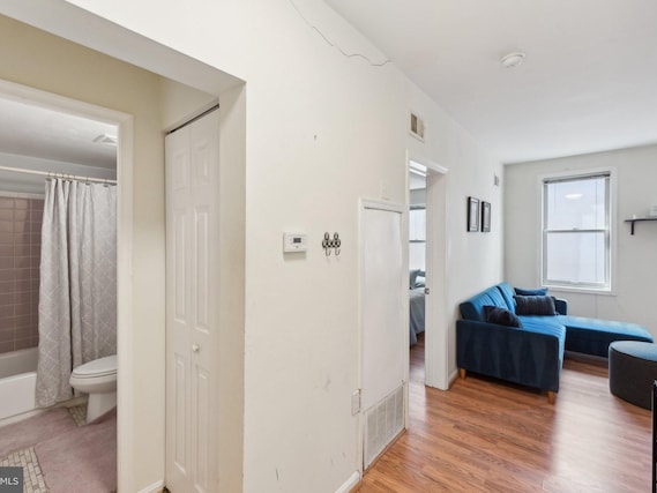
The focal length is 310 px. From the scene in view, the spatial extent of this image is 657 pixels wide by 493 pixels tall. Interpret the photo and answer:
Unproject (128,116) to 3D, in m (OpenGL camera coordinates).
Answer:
(-1.06, 0.69, -1.61)

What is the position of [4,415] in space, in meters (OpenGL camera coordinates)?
(-2.58, -1.34, -2.36)

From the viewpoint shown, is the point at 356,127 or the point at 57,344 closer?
the point at 356,127

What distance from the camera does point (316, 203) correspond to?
1.51 m

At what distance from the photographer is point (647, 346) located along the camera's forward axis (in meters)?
3.01

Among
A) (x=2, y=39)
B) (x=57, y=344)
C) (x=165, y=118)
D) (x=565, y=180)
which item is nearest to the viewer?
(x=2, y=39)

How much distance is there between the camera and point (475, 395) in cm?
296

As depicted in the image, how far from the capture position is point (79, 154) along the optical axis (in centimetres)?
307

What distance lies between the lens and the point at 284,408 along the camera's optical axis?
4.51 ft

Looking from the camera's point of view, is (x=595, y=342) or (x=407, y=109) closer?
(x=407, y=109)

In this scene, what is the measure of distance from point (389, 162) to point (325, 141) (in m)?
0.70

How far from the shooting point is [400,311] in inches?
90.9

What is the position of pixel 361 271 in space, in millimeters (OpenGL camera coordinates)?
(190, -146, -1832)

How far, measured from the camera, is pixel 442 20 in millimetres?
1715

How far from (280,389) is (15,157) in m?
3.79

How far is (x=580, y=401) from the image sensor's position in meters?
2.90

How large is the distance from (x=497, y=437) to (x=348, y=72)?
2.64m

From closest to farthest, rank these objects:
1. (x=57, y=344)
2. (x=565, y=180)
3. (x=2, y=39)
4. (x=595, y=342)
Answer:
(x=2, y=39) → (x=57, y=344) → (x=595, y=342) → (x=565, y=180)

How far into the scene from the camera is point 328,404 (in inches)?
63.5

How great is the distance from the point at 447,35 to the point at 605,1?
2.35ft

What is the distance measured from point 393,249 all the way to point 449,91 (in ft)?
4.74

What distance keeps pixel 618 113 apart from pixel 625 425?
8.83 feet
